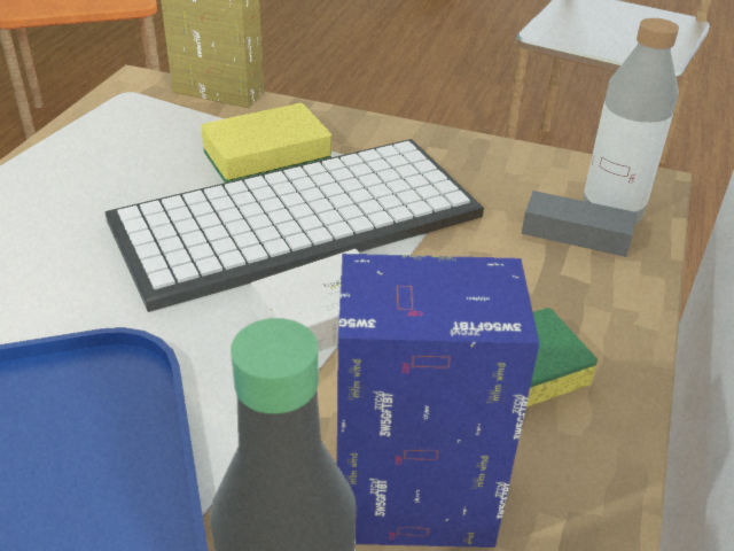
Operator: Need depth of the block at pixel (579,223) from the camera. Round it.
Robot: ~71 cm
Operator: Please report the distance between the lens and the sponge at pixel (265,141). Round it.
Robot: ~78 cm
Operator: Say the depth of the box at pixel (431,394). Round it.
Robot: ~41 cm
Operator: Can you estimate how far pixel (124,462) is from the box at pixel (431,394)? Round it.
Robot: ~23 cm
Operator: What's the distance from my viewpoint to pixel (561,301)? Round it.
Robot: ~67 cm
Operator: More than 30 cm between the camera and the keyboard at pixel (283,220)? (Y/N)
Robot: Y
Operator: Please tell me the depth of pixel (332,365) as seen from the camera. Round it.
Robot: ~61 cm
